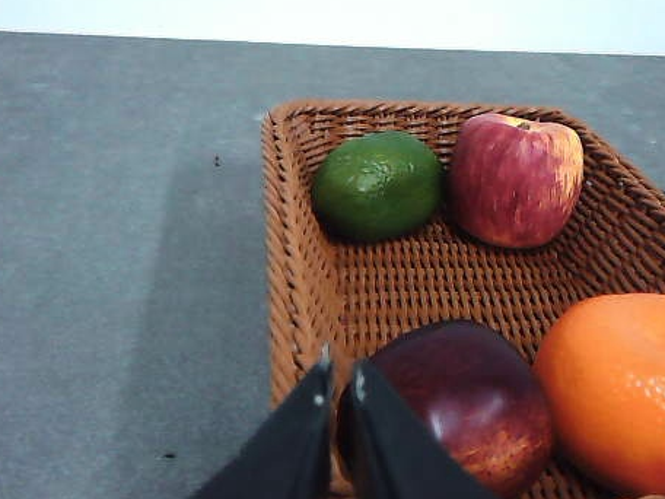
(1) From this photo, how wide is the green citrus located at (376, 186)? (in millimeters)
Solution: 72 mm
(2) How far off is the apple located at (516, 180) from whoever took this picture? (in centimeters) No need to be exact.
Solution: 34 cm
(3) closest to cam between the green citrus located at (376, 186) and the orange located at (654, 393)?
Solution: The orange
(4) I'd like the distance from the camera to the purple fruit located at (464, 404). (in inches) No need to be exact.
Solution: 8 in
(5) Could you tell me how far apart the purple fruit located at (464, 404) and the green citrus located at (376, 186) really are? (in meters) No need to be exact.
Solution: 0.16 m
